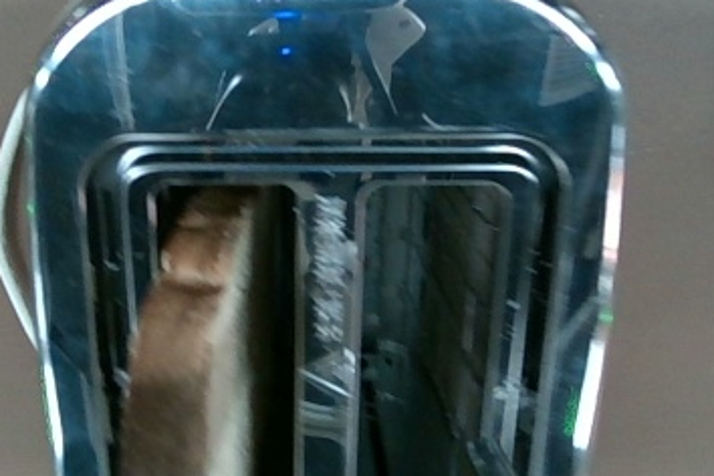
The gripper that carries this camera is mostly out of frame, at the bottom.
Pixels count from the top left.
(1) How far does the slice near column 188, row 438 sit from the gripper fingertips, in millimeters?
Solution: 10 mm.
